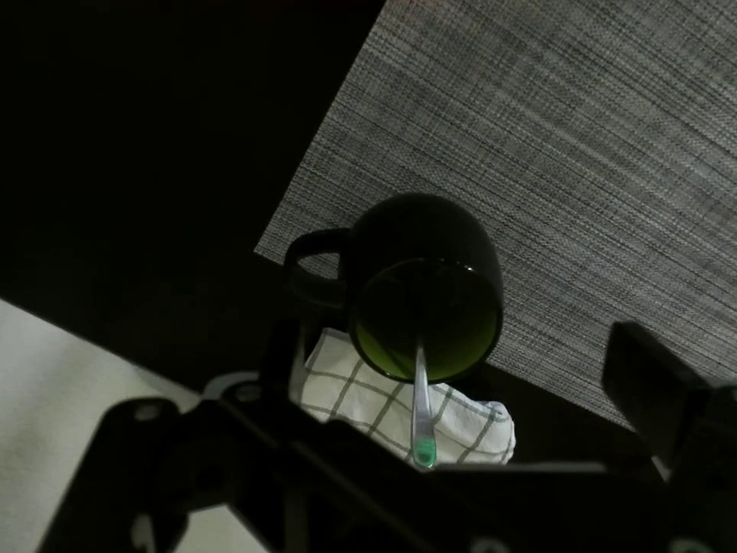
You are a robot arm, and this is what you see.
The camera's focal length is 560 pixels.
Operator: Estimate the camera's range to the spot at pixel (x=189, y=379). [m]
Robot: About 0.474m.
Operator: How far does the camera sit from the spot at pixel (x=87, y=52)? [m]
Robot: Looks like 0.341m.
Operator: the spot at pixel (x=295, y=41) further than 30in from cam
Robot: no
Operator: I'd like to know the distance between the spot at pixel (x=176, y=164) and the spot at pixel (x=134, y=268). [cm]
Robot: The distance is about 9.2cm.
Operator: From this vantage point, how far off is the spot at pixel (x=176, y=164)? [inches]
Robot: Around 14.9in.
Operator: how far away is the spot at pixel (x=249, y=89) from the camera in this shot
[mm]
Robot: 356mm or so.
